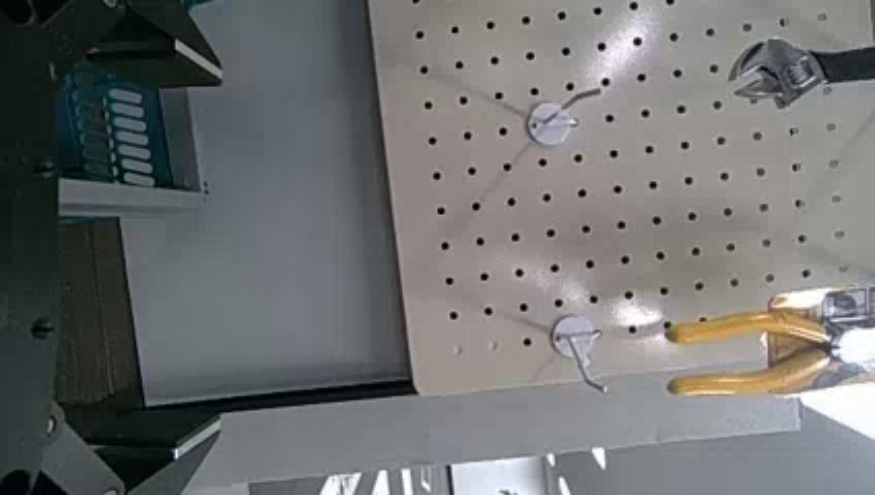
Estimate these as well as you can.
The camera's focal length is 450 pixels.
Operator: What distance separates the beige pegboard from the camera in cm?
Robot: 36.2
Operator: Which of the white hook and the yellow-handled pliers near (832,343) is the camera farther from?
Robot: white hook
